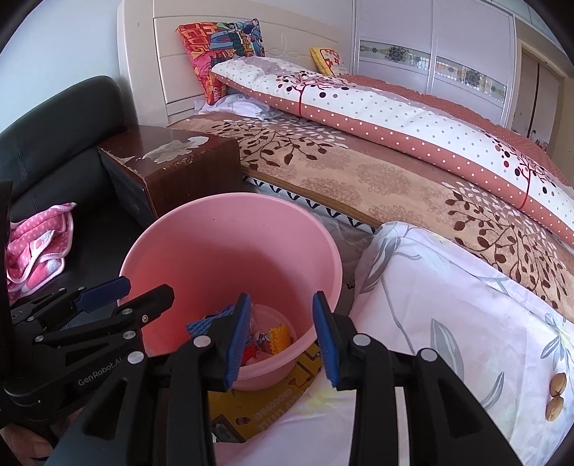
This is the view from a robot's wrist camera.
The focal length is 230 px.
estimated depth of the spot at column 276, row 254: 31.2 centimeters
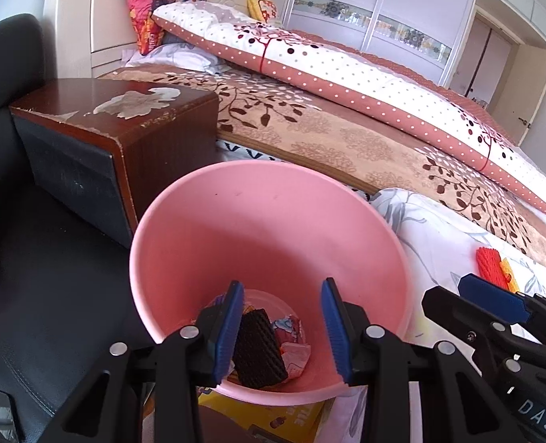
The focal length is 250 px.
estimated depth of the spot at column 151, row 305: 13.3 centimeters
